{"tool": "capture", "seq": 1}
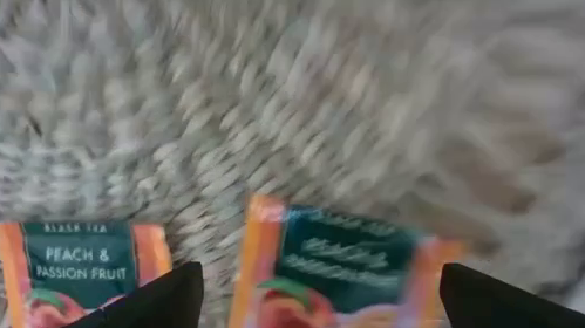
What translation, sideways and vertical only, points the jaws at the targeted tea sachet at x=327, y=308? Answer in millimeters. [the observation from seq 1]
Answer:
right: 2 mm and down: 15 mm
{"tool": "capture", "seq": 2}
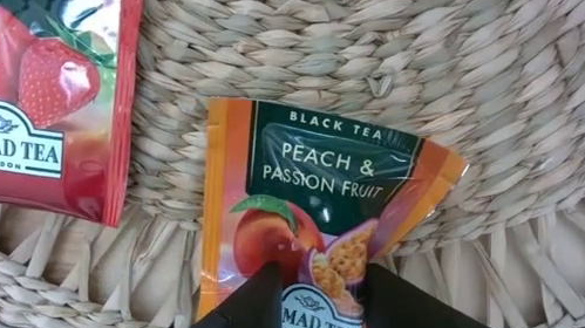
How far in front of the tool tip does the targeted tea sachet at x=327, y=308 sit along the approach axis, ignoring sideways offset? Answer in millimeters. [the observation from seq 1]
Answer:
5 mm
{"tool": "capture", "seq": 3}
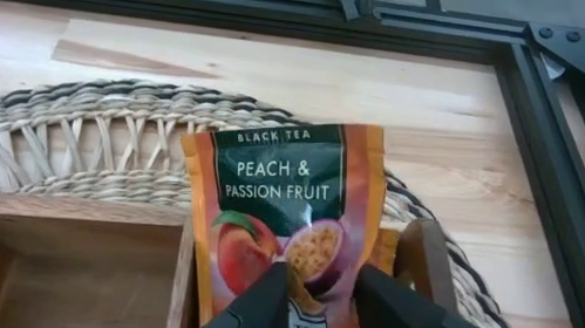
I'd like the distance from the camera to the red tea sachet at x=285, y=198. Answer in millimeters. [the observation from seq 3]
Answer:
108 mm
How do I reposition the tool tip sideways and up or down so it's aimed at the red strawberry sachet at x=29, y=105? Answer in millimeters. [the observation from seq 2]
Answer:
left: 77 mm and up: 47 mm
